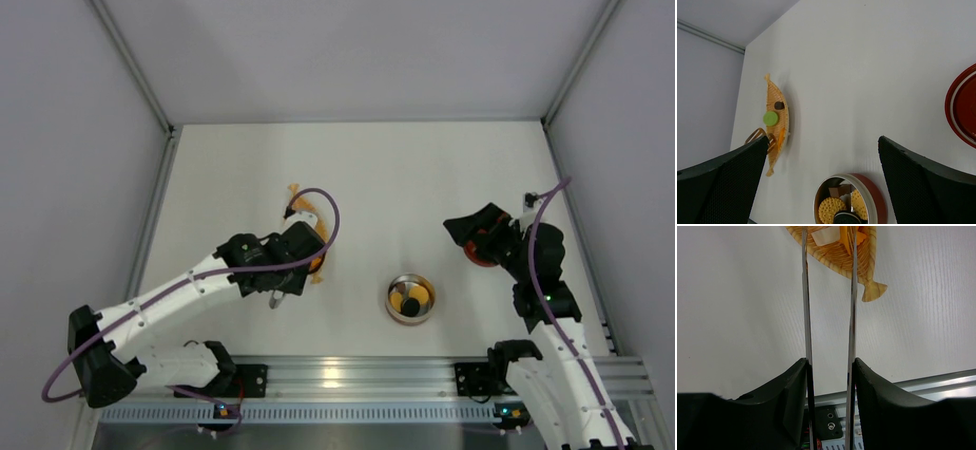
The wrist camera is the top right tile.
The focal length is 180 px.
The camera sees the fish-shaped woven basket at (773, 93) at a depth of 54 cm.
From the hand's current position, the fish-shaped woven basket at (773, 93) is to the left.
